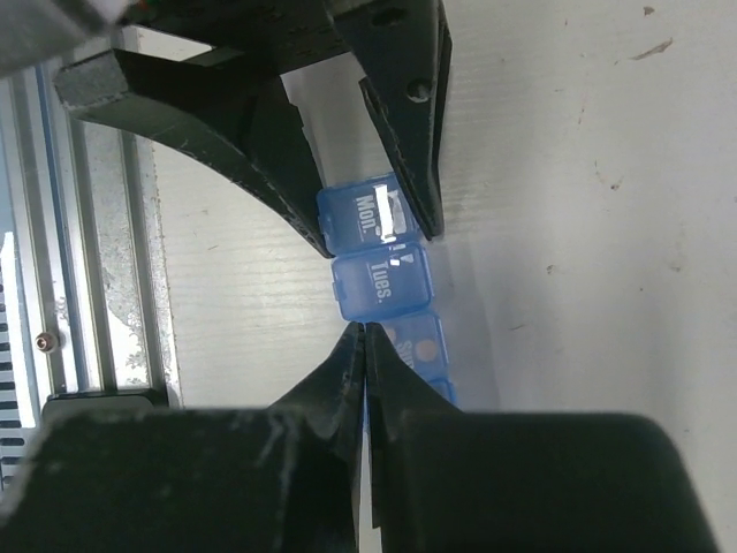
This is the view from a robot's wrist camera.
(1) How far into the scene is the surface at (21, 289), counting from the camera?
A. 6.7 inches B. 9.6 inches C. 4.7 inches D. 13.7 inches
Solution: B
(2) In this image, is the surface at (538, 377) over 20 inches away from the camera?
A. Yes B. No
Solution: B
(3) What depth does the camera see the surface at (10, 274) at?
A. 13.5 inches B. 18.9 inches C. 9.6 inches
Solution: C
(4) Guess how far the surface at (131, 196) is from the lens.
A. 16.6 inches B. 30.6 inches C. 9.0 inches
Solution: C
